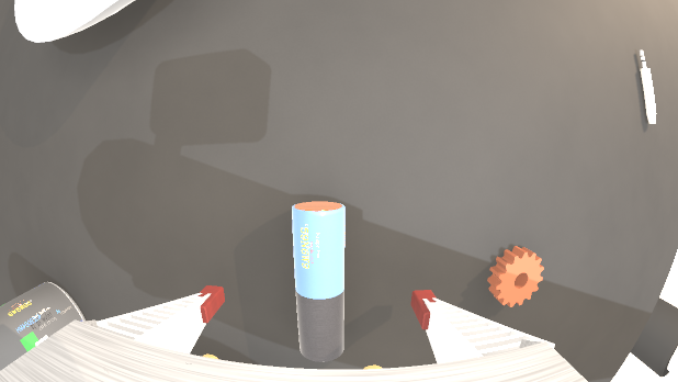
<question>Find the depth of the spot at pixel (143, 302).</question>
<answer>Around 13.2cm.</answer>
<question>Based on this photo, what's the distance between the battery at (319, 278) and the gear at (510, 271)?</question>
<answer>About 9.2cm, straight-line.</answer>
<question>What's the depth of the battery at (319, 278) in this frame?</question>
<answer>10.7cm.</answer>
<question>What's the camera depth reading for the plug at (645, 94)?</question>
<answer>Close to 11.2cm.</answer>
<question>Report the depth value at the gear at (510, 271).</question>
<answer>11.9cm, roughly.</answer>
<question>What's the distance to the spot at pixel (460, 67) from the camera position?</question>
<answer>11.6cm from the camera.</answer>
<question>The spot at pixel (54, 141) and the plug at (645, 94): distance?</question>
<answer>My estimate is 40.0cm.</answer>
